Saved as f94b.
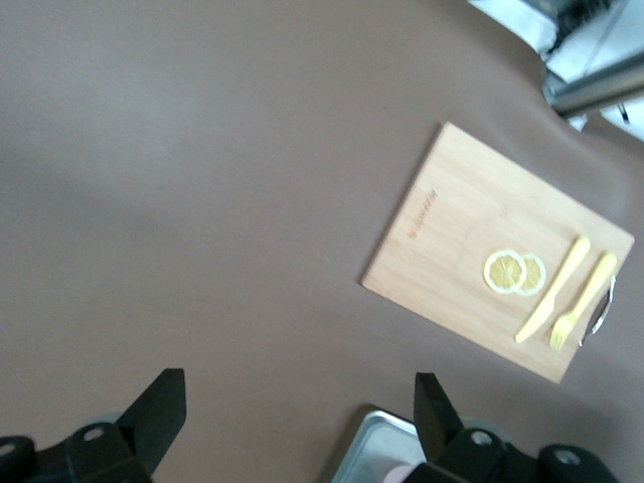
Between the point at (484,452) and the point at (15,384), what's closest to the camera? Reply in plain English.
Should be the point at (484,452).
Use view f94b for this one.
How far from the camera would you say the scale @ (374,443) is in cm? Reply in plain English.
Somewhere near 50.5 cm.
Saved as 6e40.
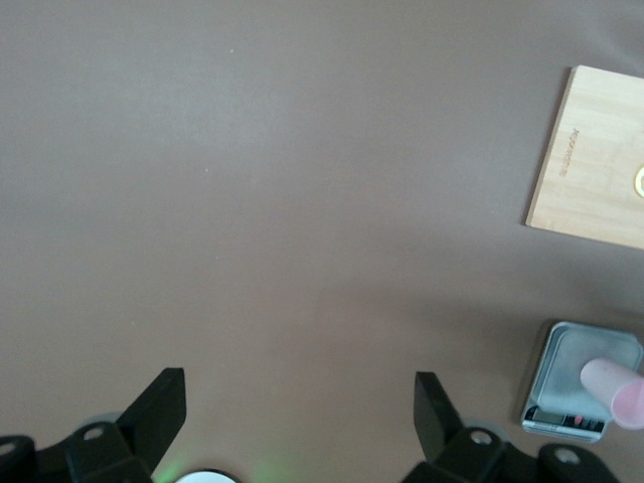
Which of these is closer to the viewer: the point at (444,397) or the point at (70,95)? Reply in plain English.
The point at (444,397) is closest.
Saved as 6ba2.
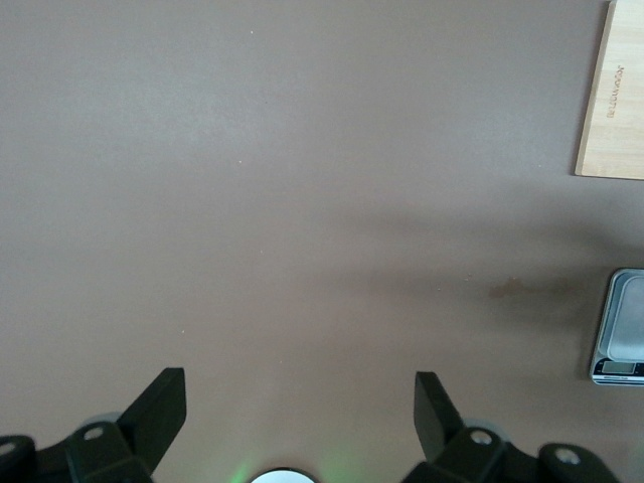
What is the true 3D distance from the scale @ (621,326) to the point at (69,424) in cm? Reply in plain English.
About 91.9 cm.
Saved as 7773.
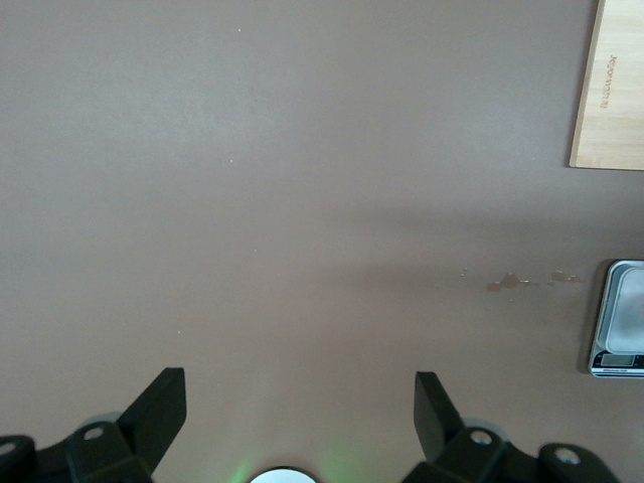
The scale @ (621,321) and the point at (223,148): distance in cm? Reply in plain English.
That's roughly 66.8 cm.
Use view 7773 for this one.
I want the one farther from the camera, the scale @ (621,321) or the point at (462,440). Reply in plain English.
Farther: the scale @ (621,321)
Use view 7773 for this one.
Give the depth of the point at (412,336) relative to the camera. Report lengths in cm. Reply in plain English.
Roughly 64.2 cm from the viewpoint.
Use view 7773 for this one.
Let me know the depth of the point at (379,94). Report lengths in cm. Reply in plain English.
Depth: 55.7 cm.
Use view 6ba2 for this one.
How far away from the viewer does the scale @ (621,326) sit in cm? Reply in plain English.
I'd estimate 61.3 cm.
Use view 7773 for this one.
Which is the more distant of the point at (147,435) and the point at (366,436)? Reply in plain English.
the point at (366,436)
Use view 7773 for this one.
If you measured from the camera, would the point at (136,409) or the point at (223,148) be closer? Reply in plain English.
The point at (136,409) is in front.
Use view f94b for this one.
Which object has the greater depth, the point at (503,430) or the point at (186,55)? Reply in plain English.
Farther: the point at (503,430)
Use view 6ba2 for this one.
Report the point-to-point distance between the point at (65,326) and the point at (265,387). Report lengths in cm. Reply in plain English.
Roughly 33.4 cm.
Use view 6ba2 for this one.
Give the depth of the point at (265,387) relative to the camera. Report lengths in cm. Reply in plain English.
Its depth is about 65.4 cm.
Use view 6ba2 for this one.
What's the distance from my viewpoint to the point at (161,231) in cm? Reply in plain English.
Somewhere near 59.1 cm.
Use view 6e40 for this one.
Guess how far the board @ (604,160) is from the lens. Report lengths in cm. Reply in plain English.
Close to 58.7 cm.
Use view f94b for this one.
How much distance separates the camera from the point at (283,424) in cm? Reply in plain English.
Roughly 52.5 cm from the viewpoint.
